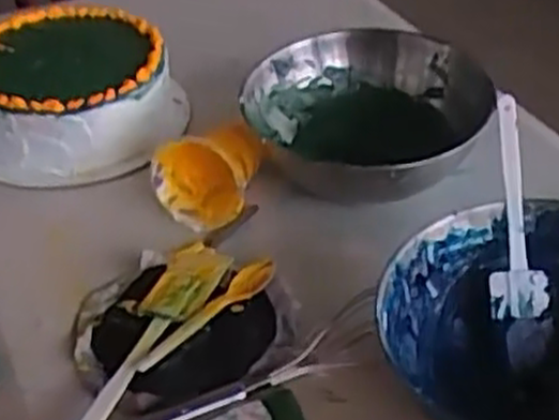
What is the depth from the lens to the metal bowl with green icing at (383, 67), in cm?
86.5
